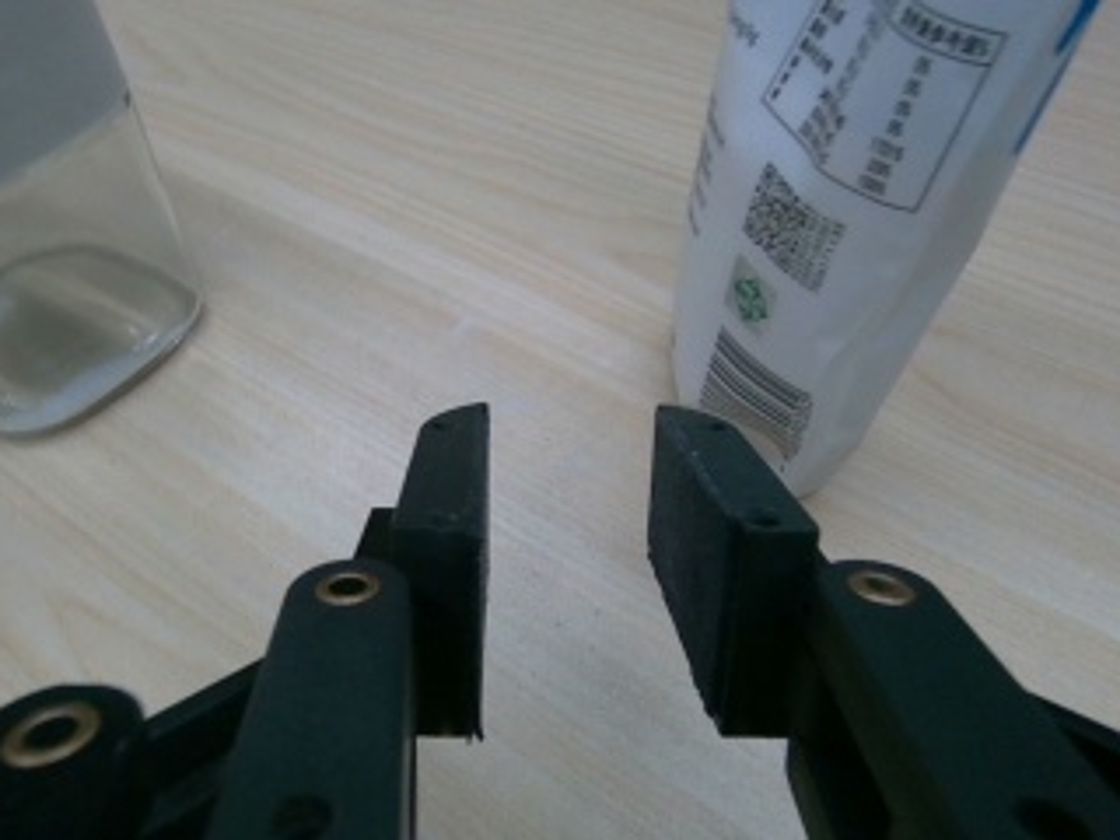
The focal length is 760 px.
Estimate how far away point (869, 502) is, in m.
0.186
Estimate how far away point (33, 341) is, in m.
0.186
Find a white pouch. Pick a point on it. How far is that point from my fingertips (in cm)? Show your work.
Where the fingertips would meet: pixel (566, 464), depth ≈ 11.2 cm
White pouch: pixel (880, 96), depth ≈ 10.8 cm
Forward = object depth - fingertip depth = 10.8 - 11.2 = -0.4 cm
Right of the fingertips ≈ 4.4 cm
Down from the fingertips ≈ -5.3 cm
Total distance = sqrt(forward^2 + right^2 + down^2) = sqrt((-0.4)^2 + 4.4^2 + (-5.3)^2) = 6.9 cm
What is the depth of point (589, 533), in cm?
17.9
